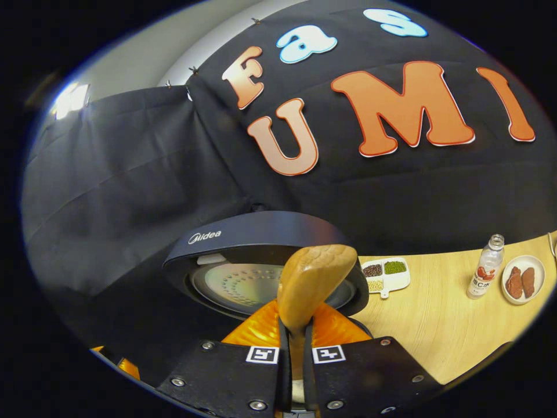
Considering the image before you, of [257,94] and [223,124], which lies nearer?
[257,94]

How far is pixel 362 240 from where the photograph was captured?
24.98 inches

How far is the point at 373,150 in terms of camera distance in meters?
0.461

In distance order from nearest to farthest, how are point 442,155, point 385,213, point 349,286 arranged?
point 349,286, point 442,155, point 385,213

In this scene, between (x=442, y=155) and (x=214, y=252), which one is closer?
(x=214, y=252)

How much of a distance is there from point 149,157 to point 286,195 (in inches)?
29.15

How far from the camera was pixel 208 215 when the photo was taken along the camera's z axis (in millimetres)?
868

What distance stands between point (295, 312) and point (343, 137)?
0.546 meters

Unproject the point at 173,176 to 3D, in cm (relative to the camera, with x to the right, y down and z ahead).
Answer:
(-53.5, -18.6, 82.6)

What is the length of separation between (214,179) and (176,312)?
79.2cm

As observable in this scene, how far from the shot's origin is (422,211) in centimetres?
44.6

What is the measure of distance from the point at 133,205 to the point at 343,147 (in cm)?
93.7

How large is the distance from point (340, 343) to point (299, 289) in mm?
43

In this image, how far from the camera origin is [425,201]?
428 millimetres

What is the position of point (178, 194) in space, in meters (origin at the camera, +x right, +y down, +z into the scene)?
(-0.506, -0.086, 0.840)

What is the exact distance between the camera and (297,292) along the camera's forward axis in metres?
0.085

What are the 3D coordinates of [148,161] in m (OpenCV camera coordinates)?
(-0.673, -0.278, 0.749)

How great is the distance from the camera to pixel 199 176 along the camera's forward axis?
81.7 centimetres

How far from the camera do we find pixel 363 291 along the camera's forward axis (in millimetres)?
156

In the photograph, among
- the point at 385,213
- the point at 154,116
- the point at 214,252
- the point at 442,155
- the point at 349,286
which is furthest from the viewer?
the point at 154,116

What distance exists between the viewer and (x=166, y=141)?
76.3 cm

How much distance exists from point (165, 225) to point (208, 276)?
0.782m

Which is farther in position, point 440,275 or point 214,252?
point 440,275
